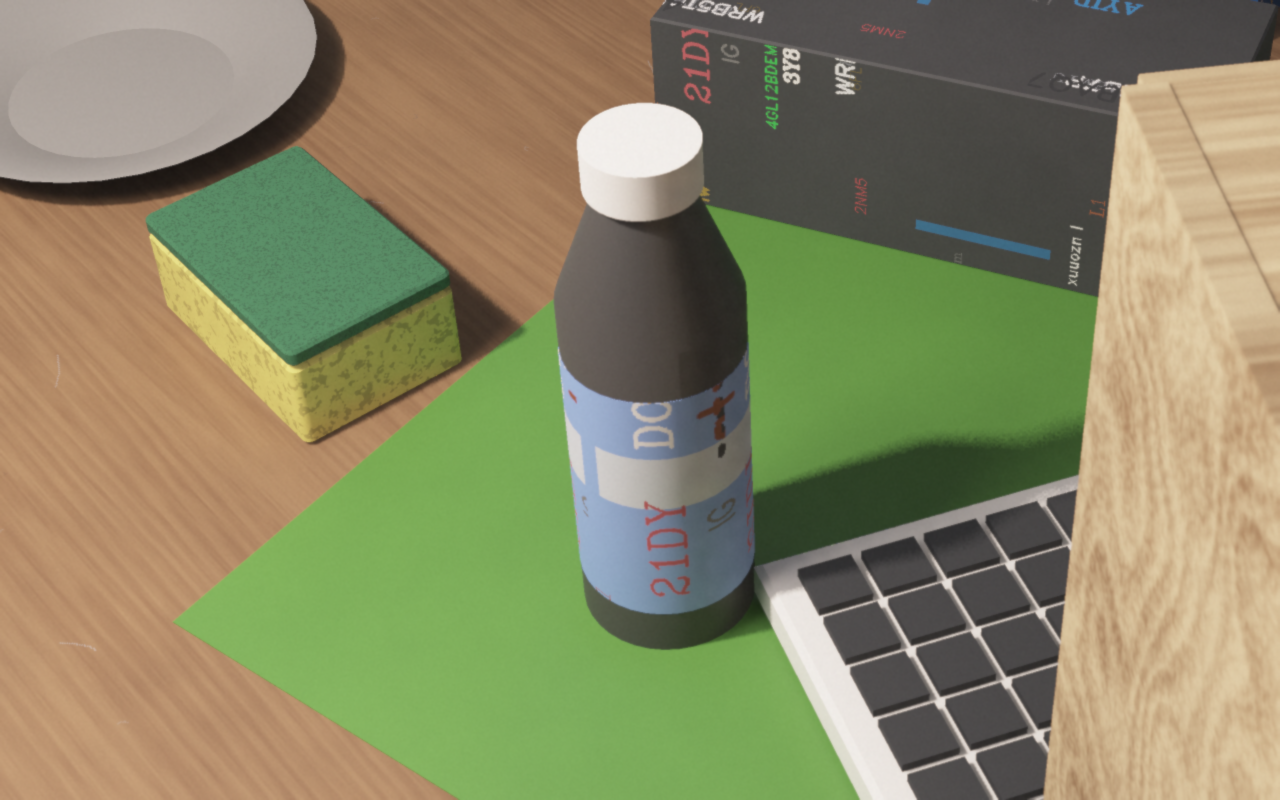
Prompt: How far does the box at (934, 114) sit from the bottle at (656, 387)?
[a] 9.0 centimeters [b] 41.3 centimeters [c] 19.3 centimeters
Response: c

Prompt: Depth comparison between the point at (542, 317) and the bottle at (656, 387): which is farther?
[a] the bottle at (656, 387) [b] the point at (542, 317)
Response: b

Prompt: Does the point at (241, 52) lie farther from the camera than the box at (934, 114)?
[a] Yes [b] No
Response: a

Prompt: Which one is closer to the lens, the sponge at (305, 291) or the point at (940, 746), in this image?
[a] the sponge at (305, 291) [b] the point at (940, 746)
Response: b

